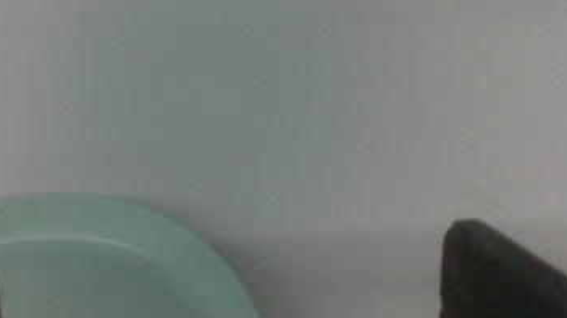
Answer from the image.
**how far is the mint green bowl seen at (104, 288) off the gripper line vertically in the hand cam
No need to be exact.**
4in down

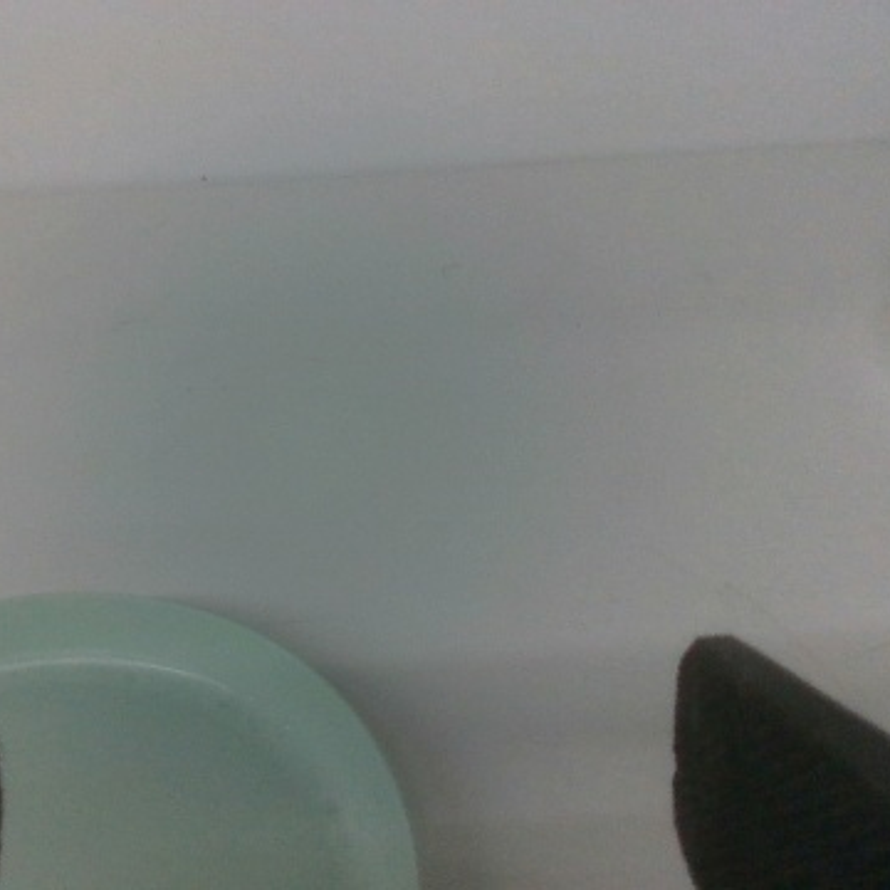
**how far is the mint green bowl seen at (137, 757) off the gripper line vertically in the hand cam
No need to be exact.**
4in down

